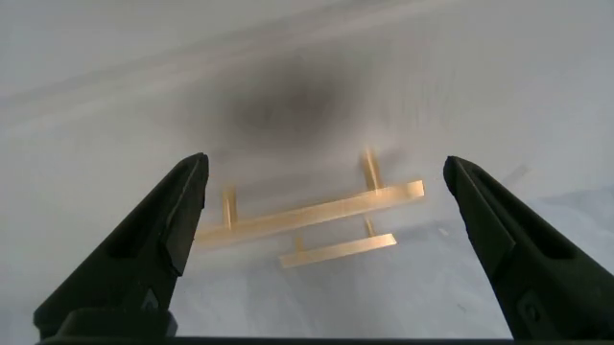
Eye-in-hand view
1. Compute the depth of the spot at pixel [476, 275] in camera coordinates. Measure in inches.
22.9in
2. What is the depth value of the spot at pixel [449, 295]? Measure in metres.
0.581m
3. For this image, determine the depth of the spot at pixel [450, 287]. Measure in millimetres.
584mm
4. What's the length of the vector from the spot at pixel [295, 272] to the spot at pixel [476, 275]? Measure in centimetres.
34.5cm
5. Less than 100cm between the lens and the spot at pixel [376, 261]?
Yep
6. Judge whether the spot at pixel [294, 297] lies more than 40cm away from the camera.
Yep
